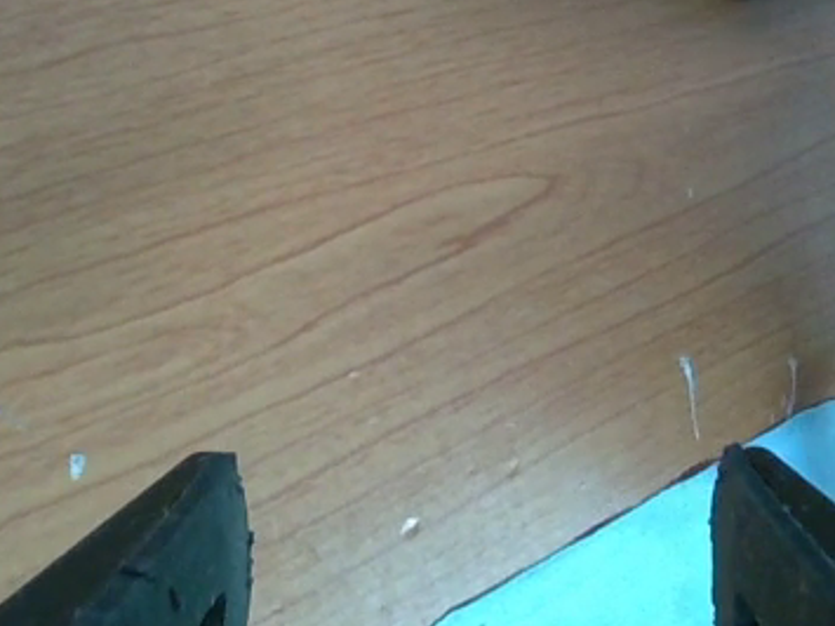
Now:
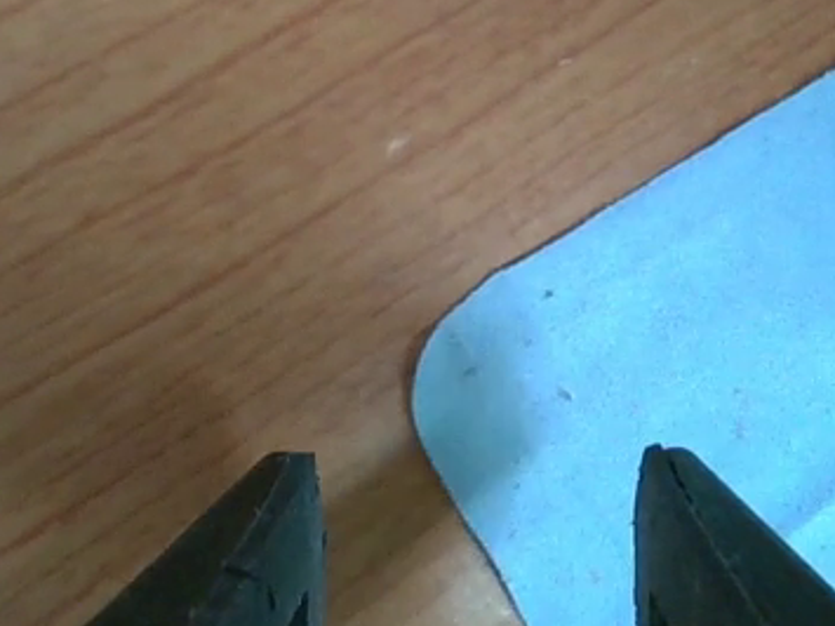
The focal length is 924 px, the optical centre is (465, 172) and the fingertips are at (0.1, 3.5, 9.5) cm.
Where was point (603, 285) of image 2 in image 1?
[516, 623]
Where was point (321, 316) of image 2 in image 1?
out of view
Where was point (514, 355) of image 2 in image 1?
out of view
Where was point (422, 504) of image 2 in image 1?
out of view
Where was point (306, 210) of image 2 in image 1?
[350, 563]
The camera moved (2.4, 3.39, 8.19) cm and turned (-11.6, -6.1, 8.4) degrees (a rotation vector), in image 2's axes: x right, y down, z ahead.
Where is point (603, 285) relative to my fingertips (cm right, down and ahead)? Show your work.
Match in image 1: (516, 623)
Lens distortion: small
Corrected for the turn = (516, 623) rotated by (11.6, 6.1, -8.4) degrees = (657, 396)
Disparity in y = 396 - 285 = 111 px
Pixels from centre = 396 - 172 = 224 px
Depth = (focal length × move down - pixels from centre × move ahead) / disparity = (924 × 3.39 - 224 × 8.19) / 111 = (3132.36 - 1834.56) / 111 = 1297.8 / 111 = 11.7 cm
Right of the camera = (x - centre x) × depth / focal length = (603 - 465) × 11.7 / 924 = 1.7 cm
Down from the camera = (y - centre y) × depth / focal length = (285 - 172) × 11.7 / 924 = 1.4 cm
From the fingertips = (right, down, depth) - fingertips = (1.7, 1.4, 11.7) - (0.1, 3.5, 9.5) = (1.6, -2.1, 2.2) cm
Between the fingers? no
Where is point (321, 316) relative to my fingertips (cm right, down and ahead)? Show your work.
Match in image 1: out of view, so can't triangulate
Depth ≈ 10.4 cm
Right of the camera = (x - centre x) × depth / focal length = (321 - 465) × 10.4 / 924 = -1.6 cm
Down from the camera = (y - centre y) × depth / focal length = (316 - 172) × 10.4 / 924 = 1.6 cm
From the fingertips = (right, down, depth) - fingertips = (-1.6, 1.6, 10.4) - (0.1, 3.5, 9.5) = (-1.7, -1.9, 0.9) cm
Between the fingers? no
